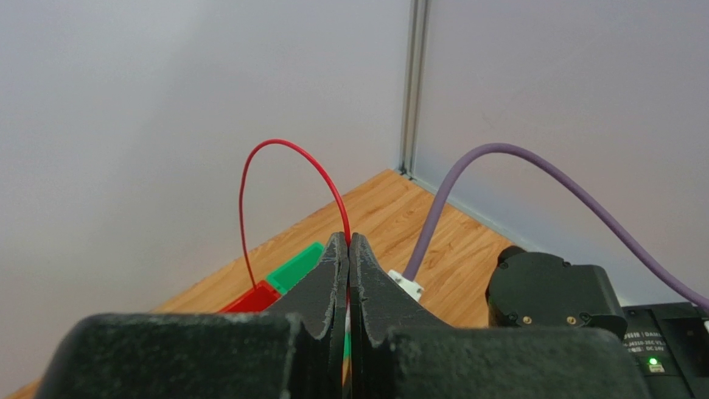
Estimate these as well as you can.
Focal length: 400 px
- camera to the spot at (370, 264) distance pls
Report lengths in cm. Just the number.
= 10.9
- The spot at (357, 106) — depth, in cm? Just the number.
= 83.5
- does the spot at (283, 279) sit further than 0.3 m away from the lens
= yes
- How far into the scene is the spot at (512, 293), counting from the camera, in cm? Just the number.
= 22.8
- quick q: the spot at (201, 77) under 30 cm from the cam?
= no
